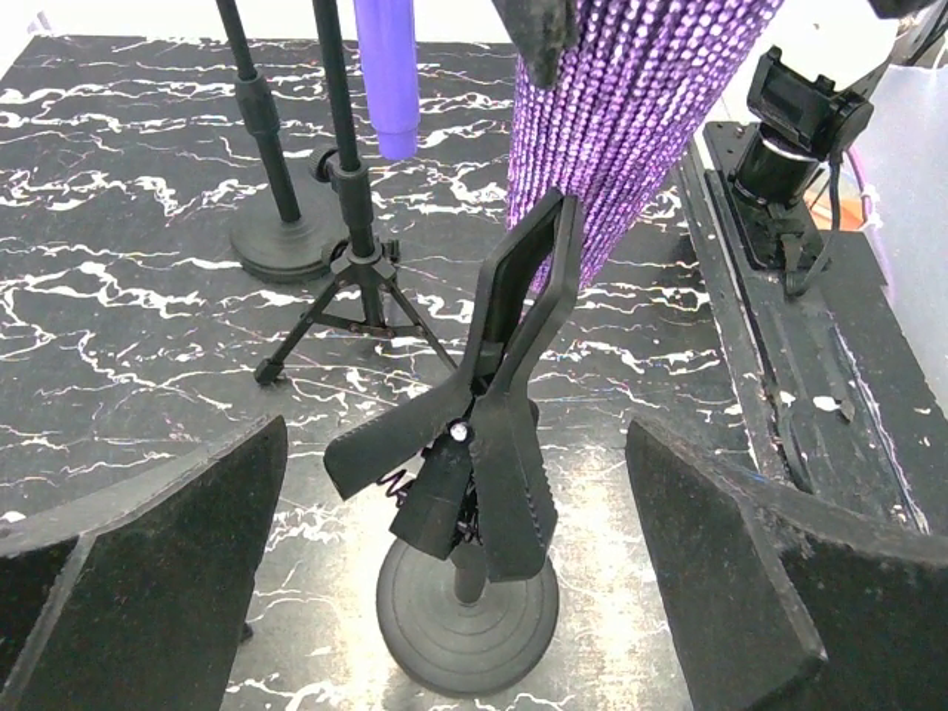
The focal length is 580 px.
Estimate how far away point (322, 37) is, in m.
0.251
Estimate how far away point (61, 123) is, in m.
0.580
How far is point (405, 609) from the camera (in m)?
0.348
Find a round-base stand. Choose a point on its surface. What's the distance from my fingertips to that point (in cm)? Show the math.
Where the fingertips would meet: pixel (455, 431), depth ≈ 14.9 cm
Round-base stand: pixel (467, 613), depth ≈ 34.7 cm
Forward = object depth - fingertip depth = 34.7 - 14.9 = 19.8 cm
Right of the fingertips ≈ 0.4 cm
Down from the fingertips ≈ 13.4 cm
Straight-line distance = √(forward² + right² + down²) = √(19.8² + 0.4² + 13.4²) = 23.9 cm
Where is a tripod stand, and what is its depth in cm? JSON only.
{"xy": [362, 222], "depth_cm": 34.0}
